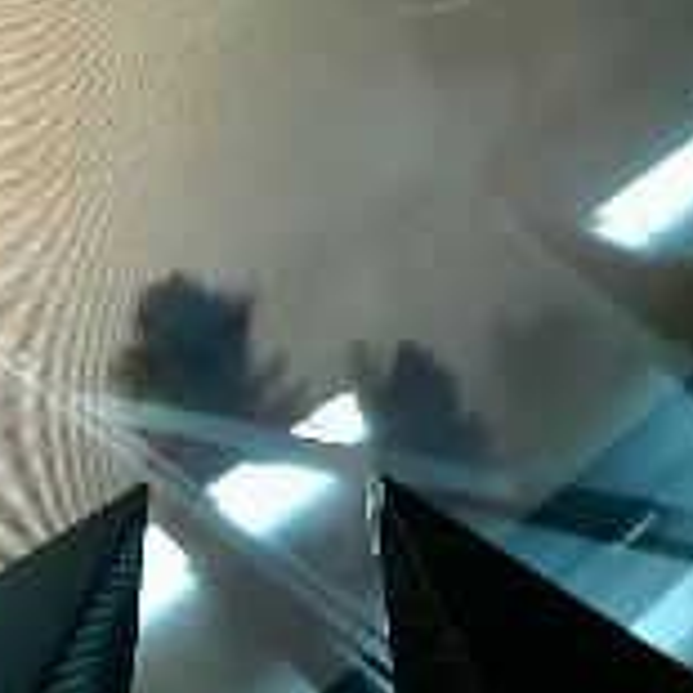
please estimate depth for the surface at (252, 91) 229 millimetres
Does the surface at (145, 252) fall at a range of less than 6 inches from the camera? no
